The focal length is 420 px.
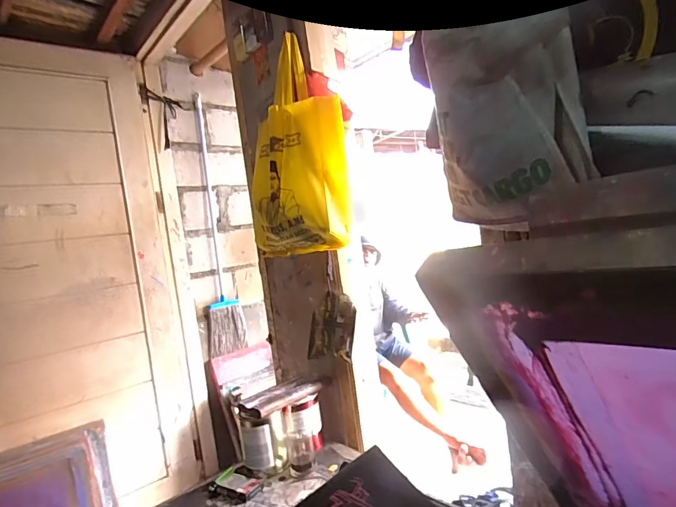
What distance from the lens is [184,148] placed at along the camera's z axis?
2052 millimetres

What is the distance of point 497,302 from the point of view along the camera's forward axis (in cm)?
30.0

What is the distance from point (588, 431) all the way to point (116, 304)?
176.9 cm

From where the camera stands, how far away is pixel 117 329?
5.570 feet

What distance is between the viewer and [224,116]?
2220 millimetres

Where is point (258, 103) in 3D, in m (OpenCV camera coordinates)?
(-0.228, -0.431, 1.201)

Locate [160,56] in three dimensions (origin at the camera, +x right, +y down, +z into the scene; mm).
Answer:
(-827, -921, 1954)

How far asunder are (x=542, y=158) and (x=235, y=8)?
1.056m

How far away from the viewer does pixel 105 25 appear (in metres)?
1.715

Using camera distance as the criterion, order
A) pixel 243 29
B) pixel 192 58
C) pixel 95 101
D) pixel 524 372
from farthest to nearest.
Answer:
pixel 192 58, pixel 95 101, pixel 243 29, pixel 524 372

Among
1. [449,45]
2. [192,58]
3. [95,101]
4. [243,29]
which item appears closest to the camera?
[449,45]

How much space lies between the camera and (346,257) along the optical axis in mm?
1080

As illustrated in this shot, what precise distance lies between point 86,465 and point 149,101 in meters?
1.493

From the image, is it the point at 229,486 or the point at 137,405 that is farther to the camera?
the point at 137,405

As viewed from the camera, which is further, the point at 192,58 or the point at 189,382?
the point at 192,58

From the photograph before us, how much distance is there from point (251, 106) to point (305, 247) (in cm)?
51.8

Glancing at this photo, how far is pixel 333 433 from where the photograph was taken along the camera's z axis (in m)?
1.124

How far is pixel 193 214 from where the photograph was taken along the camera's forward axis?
2065mm

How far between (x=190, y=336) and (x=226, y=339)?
215 mm

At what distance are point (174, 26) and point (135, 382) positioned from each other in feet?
5.082

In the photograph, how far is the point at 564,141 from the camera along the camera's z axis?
1.611 feet

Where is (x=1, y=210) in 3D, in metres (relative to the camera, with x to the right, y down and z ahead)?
(-1.224, -0.156, 1.520)
